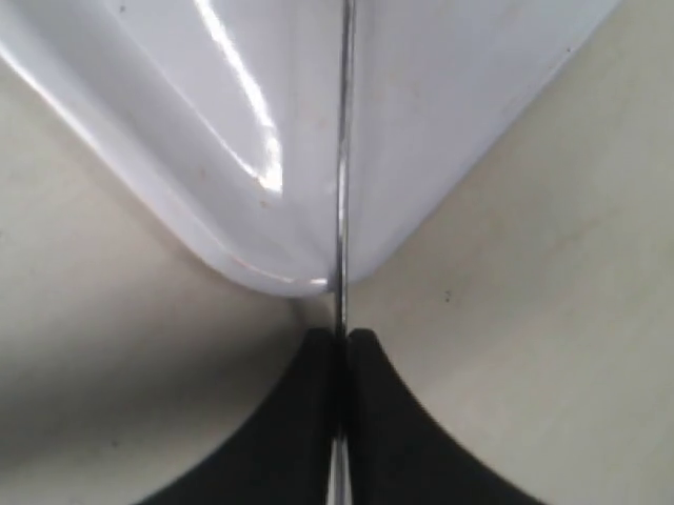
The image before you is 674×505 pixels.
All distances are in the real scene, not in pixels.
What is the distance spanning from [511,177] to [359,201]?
0.161 ft

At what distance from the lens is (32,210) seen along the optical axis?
0.279 feet

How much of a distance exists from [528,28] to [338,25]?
0.170 ft

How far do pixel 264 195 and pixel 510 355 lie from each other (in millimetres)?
88

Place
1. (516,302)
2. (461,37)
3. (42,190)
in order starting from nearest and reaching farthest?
1. (42,190)
2. (461,37)
3. (516,302)

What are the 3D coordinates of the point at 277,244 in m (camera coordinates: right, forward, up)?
(-0.011, 0.101, -0.003)

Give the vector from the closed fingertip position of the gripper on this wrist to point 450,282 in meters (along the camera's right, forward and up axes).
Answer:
(0.027, 0.012, 0.018)

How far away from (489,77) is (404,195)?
0.119 feet

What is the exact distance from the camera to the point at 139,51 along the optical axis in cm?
8.8

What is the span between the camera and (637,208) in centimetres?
16.4

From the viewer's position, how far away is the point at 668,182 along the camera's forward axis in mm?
170

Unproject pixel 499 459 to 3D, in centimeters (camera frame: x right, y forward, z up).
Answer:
(4.7, 15.1, -6.7)

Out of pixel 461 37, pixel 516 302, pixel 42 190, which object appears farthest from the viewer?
pixel 516 302

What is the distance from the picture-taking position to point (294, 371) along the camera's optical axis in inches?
3.69

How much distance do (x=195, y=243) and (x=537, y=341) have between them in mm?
106

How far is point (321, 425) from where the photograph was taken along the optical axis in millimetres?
79

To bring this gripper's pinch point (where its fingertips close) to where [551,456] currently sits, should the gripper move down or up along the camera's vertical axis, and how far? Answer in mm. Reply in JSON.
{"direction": "down", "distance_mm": 39}

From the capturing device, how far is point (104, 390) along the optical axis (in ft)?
0.310

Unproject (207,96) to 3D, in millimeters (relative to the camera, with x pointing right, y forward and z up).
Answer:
(-23, 94, 24)

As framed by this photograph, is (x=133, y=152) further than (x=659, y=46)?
No

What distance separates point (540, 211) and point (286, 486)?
0.359 ft

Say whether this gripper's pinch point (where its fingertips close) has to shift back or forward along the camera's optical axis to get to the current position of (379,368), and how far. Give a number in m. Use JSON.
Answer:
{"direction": "back", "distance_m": 0.024}

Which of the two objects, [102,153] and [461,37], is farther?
[461,37]

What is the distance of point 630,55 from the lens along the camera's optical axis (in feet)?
0.498

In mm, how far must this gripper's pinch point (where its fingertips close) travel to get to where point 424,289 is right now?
28

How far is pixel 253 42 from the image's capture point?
97 mm

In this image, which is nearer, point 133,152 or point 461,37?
point 133,152
